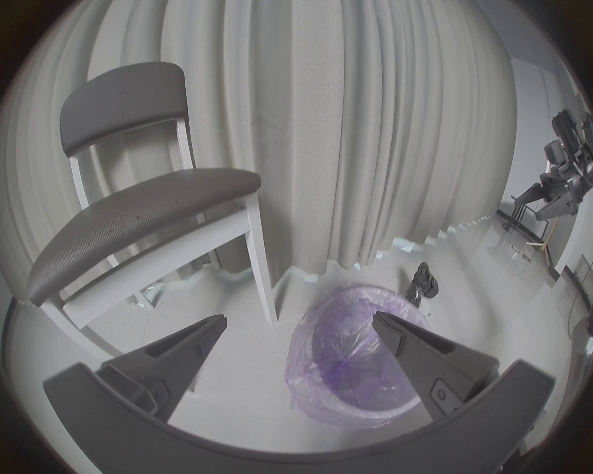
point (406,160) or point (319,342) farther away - point (406,160)
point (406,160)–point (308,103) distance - 443 mm
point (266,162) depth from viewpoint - 366 mm
